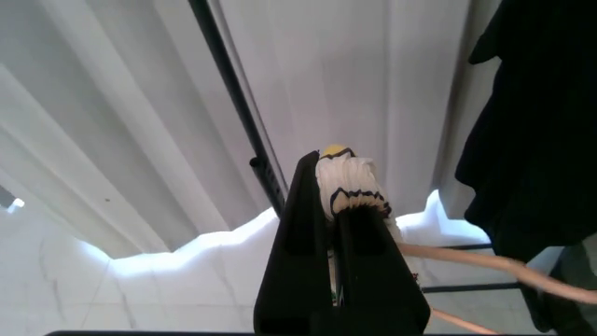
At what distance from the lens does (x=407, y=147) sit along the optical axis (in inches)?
36.05

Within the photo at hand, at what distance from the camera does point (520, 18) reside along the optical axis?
1.510ft

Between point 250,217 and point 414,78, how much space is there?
2.756 ft

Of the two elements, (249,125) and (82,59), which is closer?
(249,125)

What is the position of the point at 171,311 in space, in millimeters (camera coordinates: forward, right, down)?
(1142, -480, 542)

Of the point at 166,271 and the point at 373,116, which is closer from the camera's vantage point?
the point at 373,116

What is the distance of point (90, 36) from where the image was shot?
2.267 ft

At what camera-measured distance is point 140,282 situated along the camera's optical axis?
122.7cm

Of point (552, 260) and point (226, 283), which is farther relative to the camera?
point (226, 283)

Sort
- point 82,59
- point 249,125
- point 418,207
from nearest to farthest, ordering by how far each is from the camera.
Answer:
1. point 249,125
2. point 82,59
3. point 418,207

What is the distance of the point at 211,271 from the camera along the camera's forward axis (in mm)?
1211

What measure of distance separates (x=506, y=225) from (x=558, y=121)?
0.300 meters

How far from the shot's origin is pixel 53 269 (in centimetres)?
132.7

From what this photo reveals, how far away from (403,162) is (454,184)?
7.73 inches

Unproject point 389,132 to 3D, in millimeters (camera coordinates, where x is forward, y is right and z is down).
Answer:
(872, 265, -106)

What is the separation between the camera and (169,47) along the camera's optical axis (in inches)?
28.64

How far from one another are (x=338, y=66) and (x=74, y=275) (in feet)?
4.588

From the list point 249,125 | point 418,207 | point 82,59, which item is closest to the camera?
point 249,125

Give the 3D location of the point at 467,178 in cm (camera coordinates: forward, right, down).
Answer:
(74.2, 41.9, 2.5)

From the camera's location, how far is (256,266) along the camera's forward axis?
47.06 inches

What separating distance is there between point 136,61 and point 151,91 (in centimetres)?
9.2

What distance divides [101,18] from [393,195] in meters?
0.982

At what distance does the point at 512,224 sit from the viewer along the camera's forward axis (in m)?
0.674
